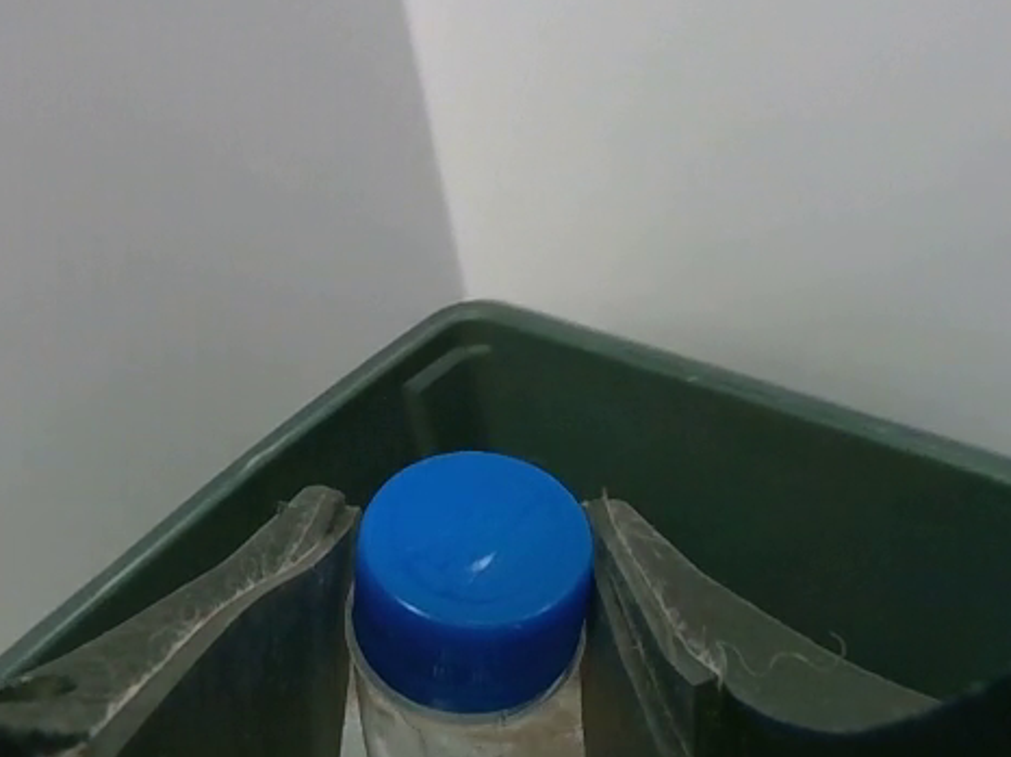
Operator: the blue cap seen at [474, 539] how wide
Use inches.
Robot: The span of the blue cap seen at [474, 539] from edge to edge is 1.1 inches.
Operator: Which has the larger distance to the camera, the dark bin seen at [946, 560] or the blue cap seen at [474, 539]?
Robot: Of the dark bin seen at [946, 560] and the blue cap seen at [474, 539], the one farther from the camera is the dark bin.
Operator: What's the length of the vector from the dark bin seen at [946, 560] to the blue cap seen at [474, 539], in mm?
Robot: As the crow flies, the dark bin seen at [946, 560] to the blue cap seen at [474, 539] is 222 millimetres.
